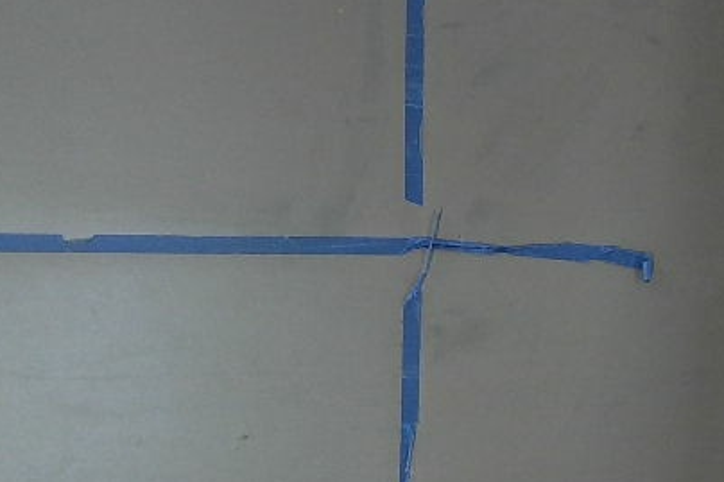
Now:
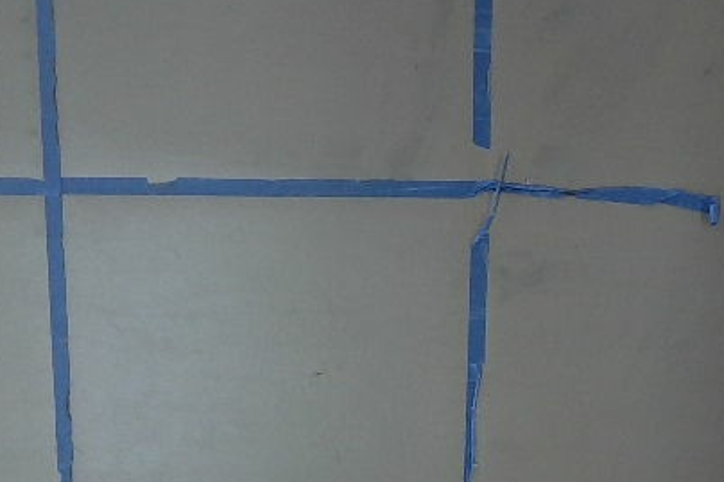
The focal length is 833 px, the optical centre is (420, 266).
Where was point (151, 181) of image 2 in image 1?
[67, 238]
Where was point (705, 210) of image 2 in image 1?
[638, 267]
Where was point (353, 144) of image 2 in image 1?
[281, 200]
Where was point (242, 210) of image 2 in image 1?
[165, 268]
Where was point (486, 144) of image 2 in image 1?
[418, 200]
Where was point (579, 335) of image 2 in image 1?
[514, 394]
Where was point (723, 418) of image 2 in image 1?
[658, 475]
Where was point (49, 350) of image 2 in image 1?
out of view
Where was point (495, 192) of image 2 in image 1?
[428, 249]
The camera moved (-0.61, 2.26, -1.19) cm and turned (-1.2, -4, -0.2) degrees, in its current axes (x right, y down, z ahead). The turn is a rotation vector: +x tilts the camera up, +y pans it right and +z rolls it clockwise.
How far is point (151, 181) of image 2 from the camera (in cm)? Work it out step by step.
Match in image 1: (67, 238)
Lens distortion: small
With the camera's turn undone = (67, 238) rotated by (1.2, 4, 0.2) degrees = (134, 220)
Shift in y = 220 - 181 = 39 px
Pixels from centre = 220 - 266 = -46 px
Depth = (focal length * move down - pixels from centre * move ahead) / shift = (833 * 2.26 - (-46) * (-1.19)) / 39 = (1882.58 - 54.74) / 39 = 1827.84 / 39 = 46.9 cm
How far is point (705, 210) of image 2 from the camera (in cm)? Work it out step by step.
Match in image 1: (638, 267)
Lens distortion: small
With the camera's turn undone = (638, 267) rotated by (1.2, 4, 0.2) degrees = (701, 250)
Shift in y = 250 - 210 = 40 px
Pixels from centre = 250 - 266 = -16 px
Depth = (focal length * move down - pixels from centre * move ahead) / shift = (833 * 2.26 - (-16) * (-1.19)) / 40 = (1882.58 - 19.04) / 40 = 1863.54 / 40 = 46.6 cm
